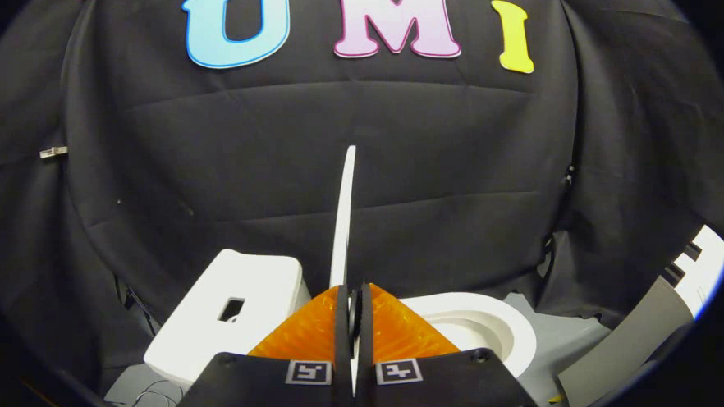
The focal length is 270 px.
Depth to the white tank near x=226, y=324, please. Use a full sentence.
Answer: The white tank near x=226, y=324 appears at a camera distance of 332 mm.
Depth to the white toilet bowl near x=488, y=329, please. Use a full sentence.
Answer: The white toilet bowl near x=488, y=329 appears at a camera distance of 541 mm.
Depth to point x=492, y=277, please. Use a full sentence.
Answer: Point x=492, y=277 appears at a camera distance of 1039 mm.
